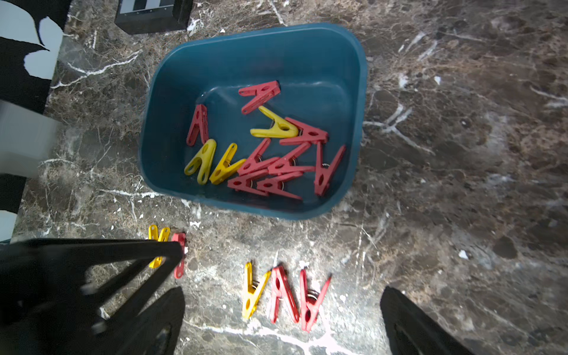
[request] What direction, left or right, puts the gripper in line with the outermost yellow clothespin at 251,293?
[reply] left
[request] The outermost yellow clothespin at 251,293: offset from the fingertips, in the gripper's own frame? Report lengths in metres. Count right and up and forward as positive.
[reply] -0.035, -0.122, 0.089
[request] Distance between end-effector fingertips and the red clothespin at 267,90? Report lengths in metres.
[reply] 0.219
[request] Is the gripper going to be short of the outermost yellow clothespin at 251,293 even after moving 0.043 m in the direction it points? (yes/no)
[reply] yes
